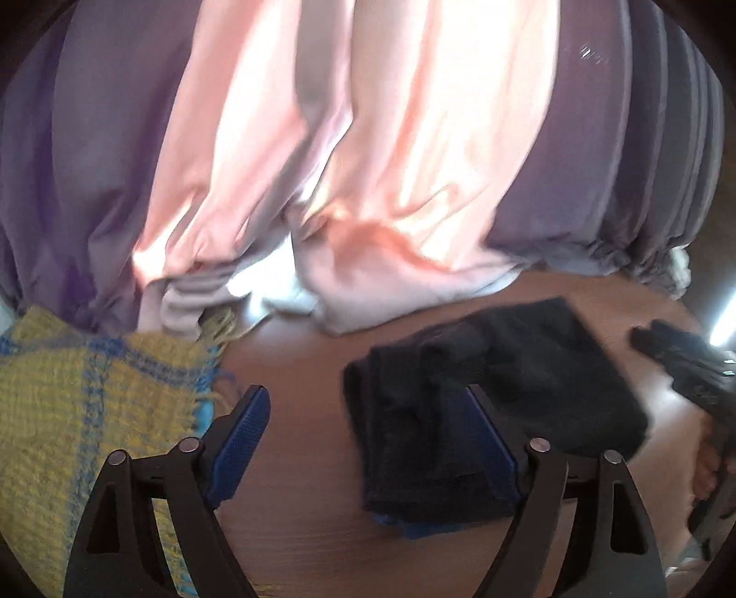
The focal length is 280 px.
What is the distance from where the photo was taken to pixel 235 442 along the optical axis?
0.074 metres

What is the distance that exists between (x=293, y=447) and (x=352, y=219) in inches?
9.76

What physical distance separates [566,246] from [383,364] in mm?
576

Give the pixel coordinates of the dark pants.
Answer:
[497,405]

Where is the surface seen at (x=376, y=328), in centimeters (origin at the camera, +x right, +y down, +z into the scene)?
(1.7, 2.1, 38.6)

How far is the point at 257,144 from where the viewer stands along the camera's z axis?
0.235m

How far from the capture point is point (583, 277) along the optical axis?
510 millimetres

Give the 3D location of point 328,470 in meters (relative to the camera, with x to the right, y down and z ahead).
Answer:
(-0.036, 0.155, 0.248)

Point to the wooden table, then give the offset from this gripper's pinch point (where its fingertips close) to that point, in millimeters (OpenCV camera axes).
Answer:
(295, 529), offset (-65, 167, 71)

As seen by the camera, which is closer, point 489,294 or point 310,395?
point 310,395

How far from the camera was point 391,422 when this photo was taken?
14.5 cm

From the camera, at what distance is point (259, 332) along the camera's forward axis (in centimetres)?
37.4

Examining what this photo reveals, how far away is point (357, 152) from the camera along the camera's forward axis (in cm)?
21.5

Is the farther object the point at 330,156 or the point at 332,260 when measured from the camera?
the point at 332,260

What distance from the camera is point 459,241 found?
409 millimetres

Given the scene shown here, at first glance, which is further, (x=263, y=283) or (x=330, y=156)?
(x=263, y=283)

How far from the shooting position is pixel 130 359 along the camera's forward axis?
240 mm

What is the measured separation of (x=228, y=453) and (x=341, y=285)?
0.306 meters

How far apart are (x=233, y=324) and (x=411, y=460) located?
32.5cm
